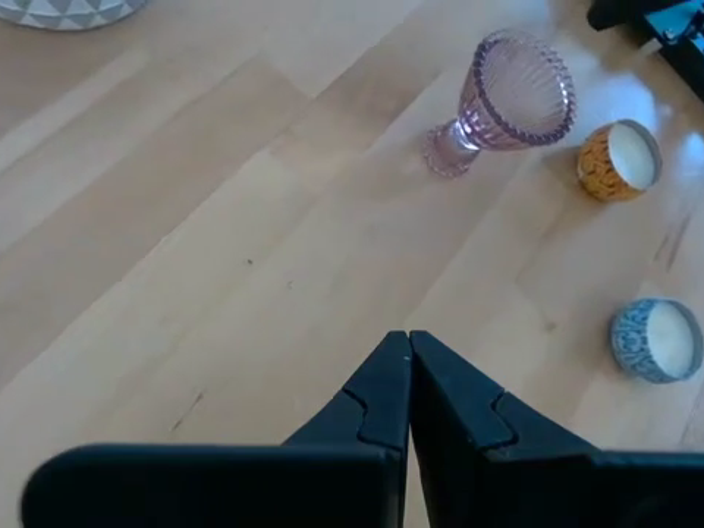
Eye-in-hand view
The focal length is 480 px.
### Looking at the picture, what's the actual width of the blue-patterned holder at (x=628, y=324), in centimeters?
~7.0 centimeters

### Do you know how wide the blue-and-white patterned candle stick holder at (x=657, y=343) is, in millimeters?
~70 millimeters

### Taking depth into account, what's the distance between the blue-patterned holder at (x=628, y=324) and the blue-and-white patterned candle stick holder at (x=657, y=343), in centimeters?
~2.2 centimeters

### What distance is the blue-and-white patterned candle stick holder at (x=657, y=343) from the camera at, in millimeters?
~332 millimeters

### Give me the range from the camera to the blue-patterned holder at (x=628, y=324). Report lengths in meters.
~0.342 meters

